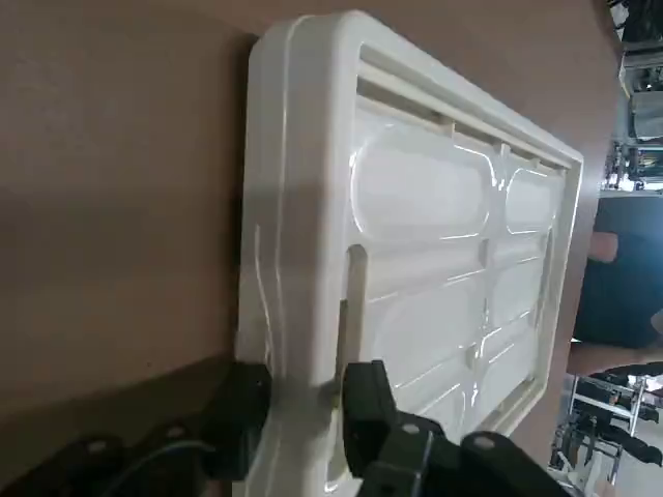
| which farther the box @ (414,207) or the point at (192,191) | the box @ (414,207) |
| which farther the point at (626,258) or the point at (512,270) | the point at (626,258) |
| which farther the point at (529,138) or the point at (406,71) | the point at (529,138) |
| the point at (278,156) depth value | 5.7 inches |
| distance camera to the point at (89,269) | 5.0 inches |
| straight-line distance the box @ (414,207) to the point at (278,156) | 3.9 inches |
